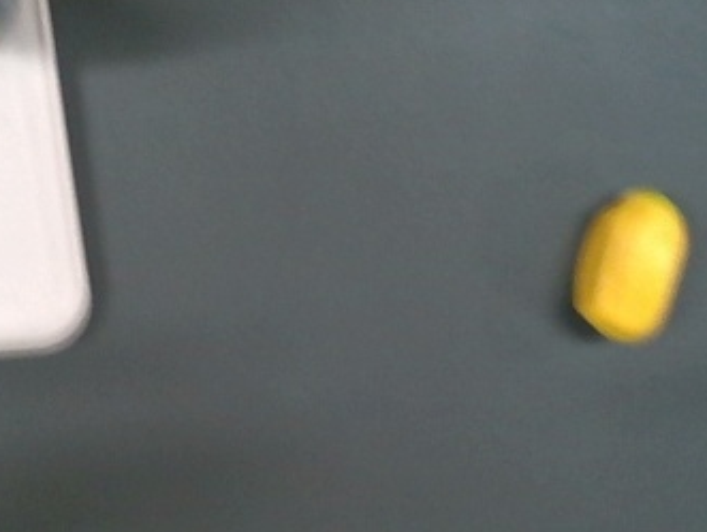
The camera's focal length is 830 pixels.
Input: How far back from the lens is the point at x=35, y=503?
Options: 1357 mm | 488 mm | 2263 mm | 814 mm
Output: 488 mm
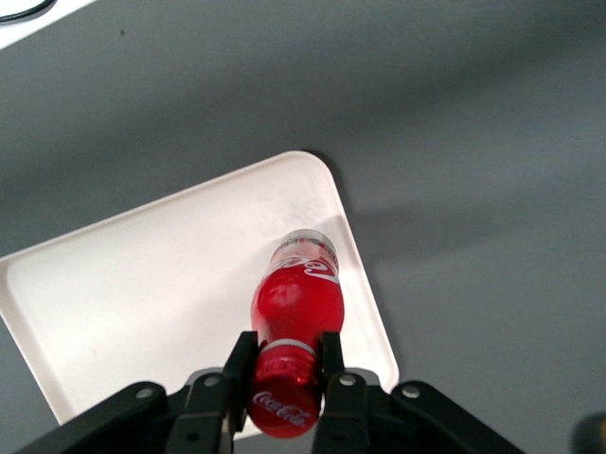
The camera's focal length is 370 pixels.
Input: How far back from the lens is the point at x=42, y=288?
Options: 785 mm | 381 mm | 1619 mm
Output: 381 mm
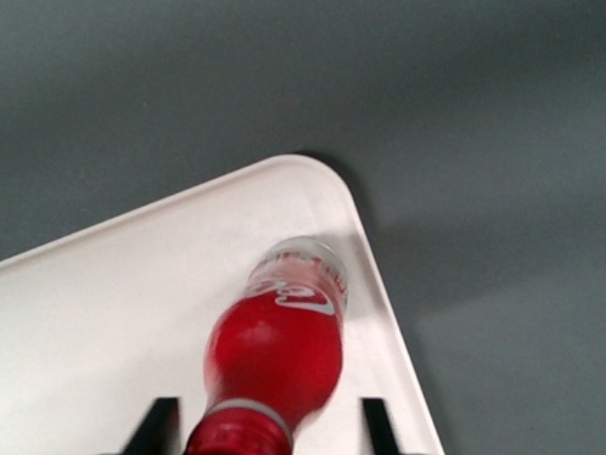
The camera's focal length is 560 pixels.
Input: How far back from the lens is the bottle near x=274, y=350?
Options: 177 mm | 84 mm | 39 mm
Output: 177 mm
